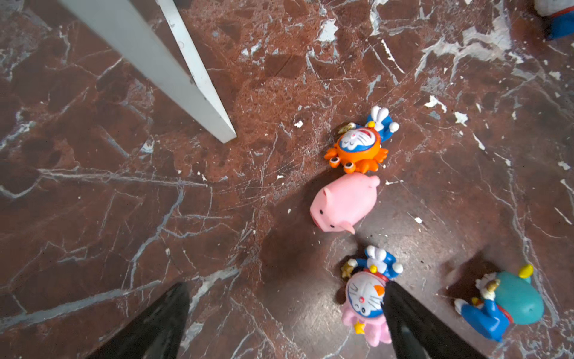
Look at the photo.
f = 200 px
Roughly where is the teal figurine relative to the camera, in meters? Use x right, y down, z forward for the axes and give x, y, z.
(0.140, 0.072, 0.125)
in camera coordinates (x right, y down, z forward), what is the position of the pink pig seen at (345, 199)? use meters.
(0.039, 0.013, 0.130)
